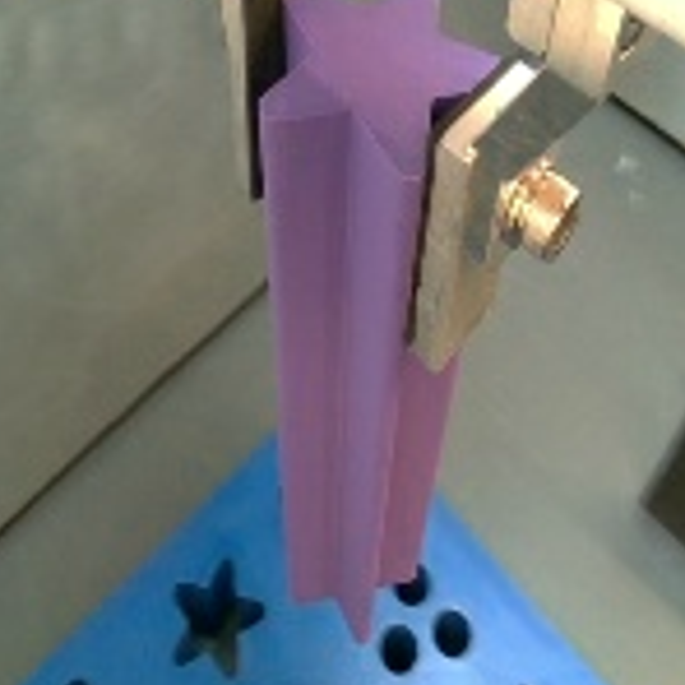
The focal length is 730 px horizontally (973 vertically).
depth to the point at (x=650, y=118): 60.1 cm
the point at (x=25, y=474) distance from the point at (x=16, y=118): 15.2 cm
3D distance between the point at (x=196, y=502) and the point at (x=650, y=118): 43.2 cm
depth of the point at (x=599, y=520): 42.8 cm
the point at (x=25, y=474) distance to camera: 41.1 cm
